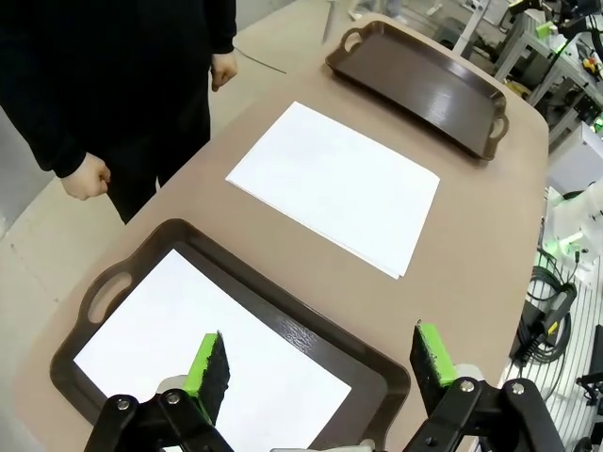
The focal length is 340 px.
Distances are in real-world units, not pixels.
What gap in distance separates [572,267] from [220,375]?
0.959 metres

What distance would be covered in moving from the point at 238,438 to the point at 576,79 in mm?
2355

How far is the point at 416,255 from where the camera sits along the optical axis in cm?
49.7

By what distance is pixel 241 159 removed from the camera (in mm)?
523

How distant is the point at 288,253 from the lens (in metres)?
0.469

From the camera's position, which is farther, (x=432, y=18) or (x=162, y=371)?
(x=432, y=18)

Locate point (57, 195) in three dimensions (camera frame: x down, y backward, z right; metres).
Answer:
(-0.168, -1.389, -1.204)

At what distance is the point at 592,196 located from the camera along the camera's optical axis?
0.612 meters

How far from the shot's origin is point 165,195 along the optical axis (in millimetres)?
476

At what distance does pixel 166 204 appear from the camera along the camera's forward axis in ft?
1.544

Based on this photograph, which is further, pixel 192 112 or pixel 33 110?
pixel 192 112

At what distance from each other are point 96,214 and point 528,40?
8.346 feet

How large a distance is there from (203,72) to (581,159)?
212.5cm

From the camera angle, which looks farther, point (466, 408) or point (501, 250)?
point (501, 250)

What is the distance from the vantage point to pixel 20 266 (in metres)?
1.210

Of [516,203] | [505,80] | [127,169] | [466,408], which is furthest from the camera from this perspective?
[505,80]

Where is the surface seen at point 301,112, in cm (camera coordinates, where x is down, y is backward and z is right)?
(-20.9, -58.5, 0.4)

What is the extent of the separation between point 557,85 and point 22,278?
3.451 meters

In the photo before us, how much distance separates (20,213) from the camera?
1.314m

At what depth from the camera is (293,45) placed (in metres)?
2.055

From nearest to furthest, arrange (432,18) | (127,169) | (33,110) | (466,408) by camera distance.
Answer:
(466,408)
(33,110)
(127,169)
(432,18)

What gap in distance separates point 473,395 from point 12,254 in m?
1.836

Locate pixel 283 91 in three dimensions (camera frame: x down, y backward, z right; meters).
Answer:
(-0.257, -0.602, -0.031)
